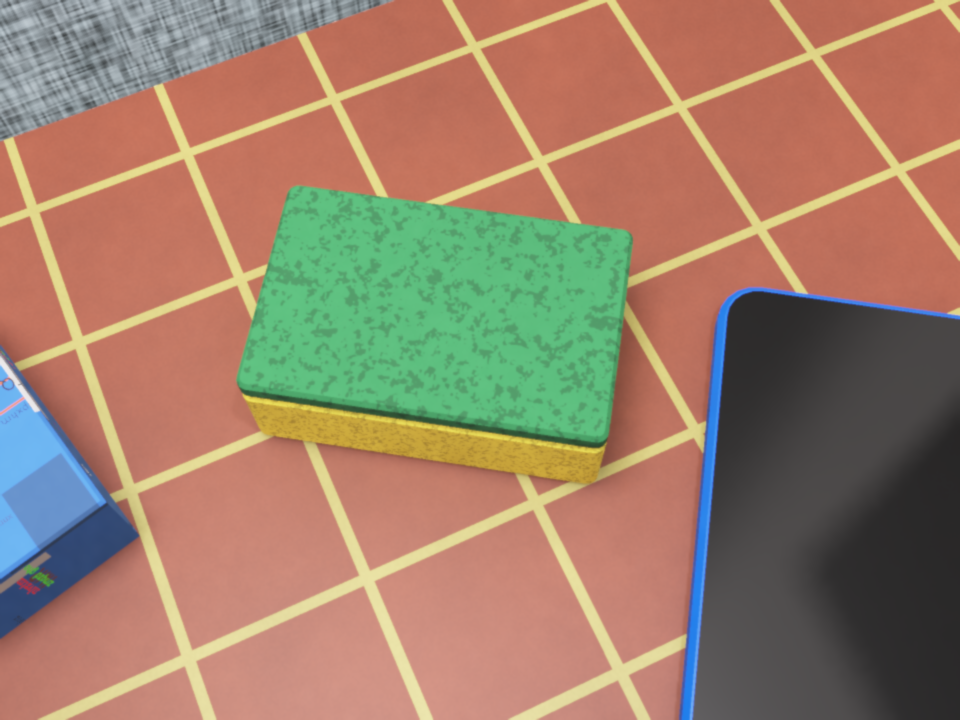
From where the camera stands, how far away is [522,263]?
274mm

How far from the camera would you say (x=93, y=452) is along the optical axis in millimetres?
288

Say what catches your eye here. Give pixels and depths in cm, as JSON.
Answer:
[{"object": "sponge", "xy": [439, 333], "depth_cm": 26.6}]

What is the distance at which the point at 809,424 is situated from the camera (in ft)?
0.922

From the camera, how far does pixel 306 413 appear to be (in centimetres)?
26.9

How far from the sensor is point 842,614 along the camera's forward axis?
26.2 centimetres

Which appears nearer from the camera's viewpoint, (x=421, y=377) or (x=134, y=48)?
(x=421, y=377)

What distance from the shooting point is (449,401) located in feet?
0.850

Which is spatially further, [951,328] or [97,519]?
[951,328]

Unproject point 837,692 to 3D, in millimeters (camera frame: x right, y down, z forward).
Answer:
(79, 74, 255)

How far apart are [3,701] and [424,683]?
9.7cm

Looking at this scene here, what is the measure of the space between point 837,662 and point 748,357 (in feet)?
0.251

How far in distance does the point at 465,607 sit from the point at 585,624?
28 millimetres

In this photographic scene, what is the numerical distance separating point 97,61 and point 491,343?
0.370 meters

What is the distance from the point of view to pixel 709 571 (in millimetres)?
266

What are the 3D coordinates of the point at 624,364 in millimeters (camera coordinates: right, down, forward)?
(37, 1, 297)

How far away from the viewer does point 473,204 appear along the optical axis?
0.318 meters

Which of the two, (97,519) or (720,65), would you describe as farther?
(720,65)
